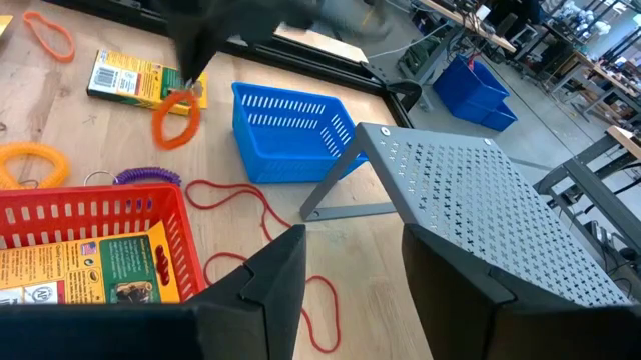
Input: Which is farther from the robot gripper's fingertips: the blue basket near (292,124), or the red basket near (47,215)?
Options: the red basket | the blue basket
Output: the blue basket
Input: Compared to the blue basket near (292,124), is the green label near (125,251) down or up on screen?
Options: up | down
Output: down
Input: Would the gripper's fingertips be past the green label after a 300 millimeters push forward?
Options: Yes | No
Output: Yes
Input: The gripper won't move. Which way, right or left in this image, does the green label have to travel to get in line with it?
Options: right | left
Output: right
